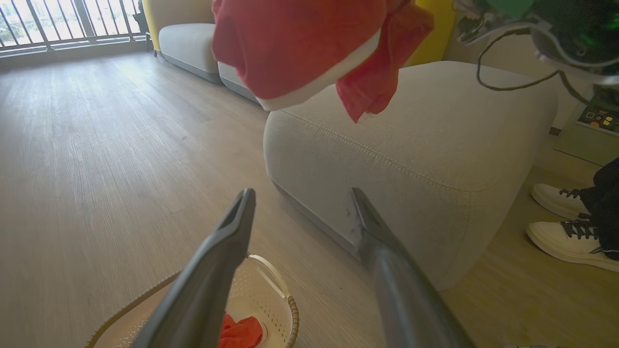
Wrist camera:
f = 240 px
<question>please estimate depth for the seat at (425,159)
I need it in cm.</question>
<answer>40.0</answer>
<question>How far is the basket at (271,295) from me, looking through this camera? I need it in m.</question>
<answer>0.448</answer>
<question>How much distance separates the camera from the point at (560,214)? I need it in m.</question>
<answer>0.800</answer>
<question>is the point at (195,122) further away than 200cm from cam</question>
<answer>no</answer>
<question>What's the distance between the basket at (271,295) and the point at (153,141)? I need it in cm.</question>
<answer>100.8</answer>
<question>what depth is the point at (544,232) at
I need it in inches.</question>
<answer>27.1</answer>
